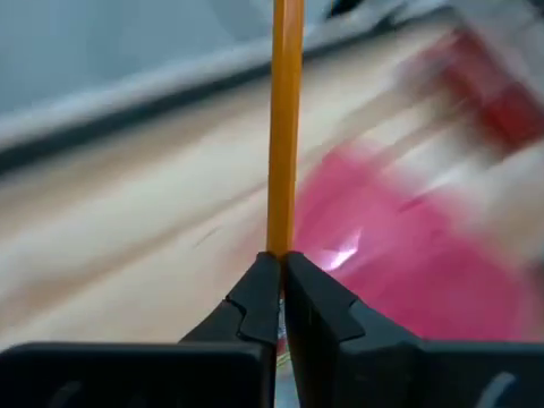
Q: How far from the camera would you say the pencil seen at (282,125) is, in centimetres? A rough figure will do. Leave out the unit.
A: 10
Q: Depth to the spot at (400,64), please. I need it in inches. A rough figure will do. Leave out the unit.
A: 17
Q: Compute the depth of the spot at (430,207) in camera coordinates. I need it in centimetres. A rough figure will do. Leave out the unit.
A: 36
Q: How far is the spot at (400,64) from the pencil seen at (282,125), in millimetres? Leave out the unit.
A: 397
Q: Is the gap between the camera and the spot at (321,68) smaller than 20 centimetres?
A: nope
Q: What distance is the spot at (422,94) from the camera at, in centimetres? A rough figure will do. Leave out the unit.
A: 43
